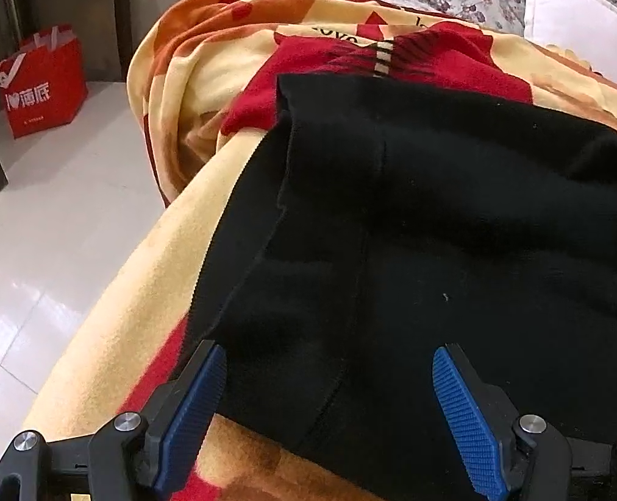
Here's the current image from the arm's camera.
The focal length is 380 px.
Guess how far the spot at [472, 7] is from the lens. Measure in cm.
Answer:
around 64.3 cm
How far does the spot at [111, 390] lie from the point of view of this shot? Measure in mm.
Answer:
around 143 mm
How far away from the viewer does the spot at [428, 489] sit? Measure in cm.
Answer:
around 12.0 cm
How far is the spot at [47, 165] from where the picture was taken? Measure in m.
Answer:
around 1.046 m
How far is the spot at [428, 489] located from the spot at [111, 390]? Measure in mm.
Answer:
around 140 mm
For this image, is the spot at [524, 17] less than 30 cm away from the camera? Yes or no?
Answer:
no
